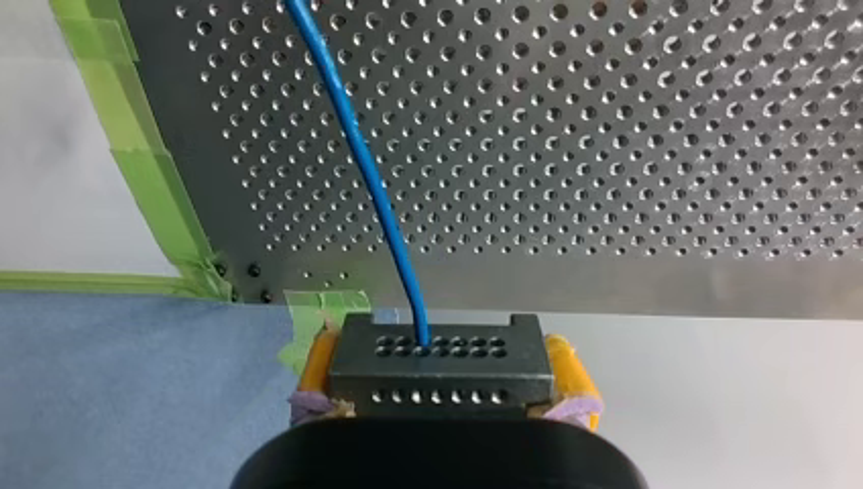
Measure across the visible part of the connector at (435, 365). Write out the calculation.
Actual span ≈ 4.1 cm
Endpoints: (326, 365), (550, 365)
Span in pixels = 550 - 326 = 224 px
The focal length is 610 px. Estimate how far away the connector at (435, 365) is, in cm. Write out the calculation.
Depth = focal length · actual span / span in pixels = 610 · 4.1 / 224 = 11.2 cm
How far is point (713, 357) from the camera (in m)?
0.525
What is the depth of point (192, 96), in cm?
38.8
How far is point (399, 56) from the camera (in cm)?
35.2
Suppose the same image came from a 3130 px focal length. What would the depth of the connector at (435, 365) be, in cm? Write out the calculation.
Depth = focal length · actual span / span in pixels = 3130 · 4.1 / 224 = 57.3 cm
